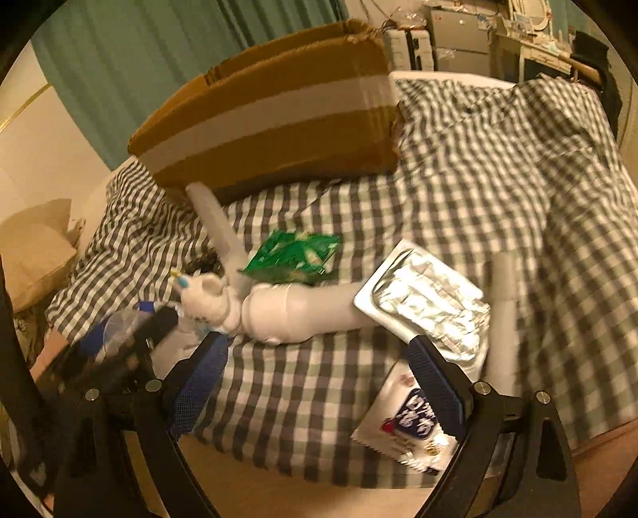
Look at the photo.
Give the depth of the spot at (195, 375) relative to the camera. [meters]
0.076 meters
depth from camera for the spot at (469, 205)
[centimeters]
19.2 centimeters
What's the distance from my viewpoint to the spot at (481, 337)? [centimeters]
13.3 centimeters
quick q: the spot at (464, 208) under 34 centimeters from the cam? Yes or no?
yes
